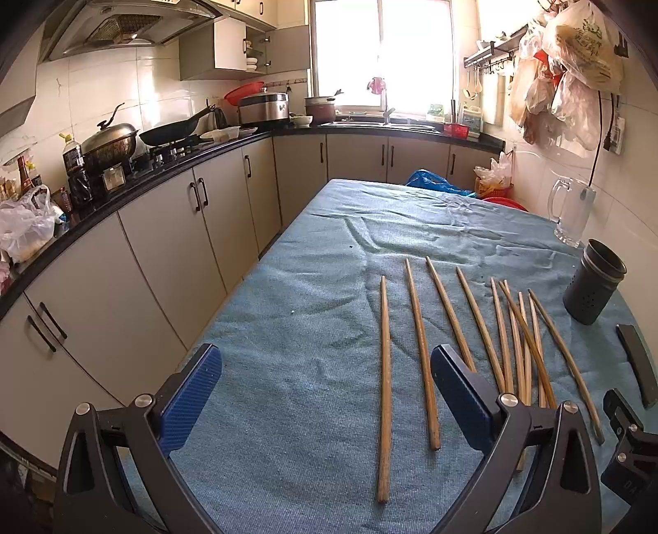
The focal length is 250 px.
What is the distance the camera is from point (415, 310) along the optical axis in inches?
10.07

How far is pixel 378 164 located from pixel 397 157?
12.1 centimetres

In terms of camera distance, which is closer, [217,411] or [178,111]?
[217,411]

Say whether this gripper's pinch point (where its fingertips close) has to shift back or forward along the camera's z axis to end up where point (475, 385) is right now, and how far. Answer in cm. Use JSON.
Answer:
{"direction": "back", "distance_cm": 5.8}

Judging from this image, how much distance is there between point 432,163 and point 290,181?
2.961ft

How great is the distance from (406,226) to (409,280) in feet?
0.50

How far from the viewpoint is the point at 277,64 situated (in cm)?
147.5

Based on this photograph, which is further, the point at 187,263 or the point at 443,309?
the point at 187,263

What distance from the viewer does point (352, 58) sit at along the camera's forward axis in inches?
56.03

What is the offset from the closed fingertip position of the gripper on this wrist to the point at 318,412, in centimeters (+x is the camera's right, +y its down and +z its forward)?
(-0.6, 7.1, 4.3)

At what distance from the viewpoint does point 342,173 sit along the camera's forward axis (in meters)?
1.45

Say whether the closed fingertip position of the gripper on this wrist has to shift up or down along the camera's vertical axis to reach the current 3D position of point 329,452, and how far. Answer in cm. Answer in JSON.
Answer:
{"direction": "down", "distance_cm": 9.2}

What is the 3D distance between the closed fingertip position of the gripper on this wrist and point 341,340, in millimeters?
105

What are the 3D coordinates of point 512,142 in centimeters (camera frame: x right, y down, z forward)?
(99.4, -70.6, 94.8)

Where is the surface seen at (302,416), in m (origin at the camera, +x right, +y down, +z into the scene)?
(-0.019, 0.109, 0.171)

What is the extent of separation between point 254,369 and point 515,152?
1449 mm

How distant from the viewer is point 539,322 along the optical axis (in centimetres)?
22.9

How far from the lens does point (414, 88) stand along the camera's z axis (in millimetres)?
1447

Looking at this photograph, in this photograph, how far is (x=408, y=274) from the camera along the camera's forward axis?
0.30 m

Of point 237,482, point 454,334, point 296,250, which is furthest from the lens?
point 296,250

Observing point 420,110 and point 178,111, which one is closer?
point 178,111

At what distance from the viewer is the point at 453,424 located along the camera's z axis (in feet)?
0.51

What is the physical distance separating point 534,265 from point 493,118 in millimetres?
1409

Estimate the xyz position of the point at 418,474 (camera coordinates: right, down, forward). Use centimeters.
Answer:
(6.4, 14.1, 12.8)

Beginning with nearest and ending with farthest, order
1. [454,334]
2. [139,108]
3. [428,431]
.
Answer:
[428,431], [454,334], [139,108]

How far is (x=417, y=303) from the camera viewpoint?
0.26 metres

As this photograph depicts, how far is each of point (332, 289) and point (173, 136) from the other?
3.820ft
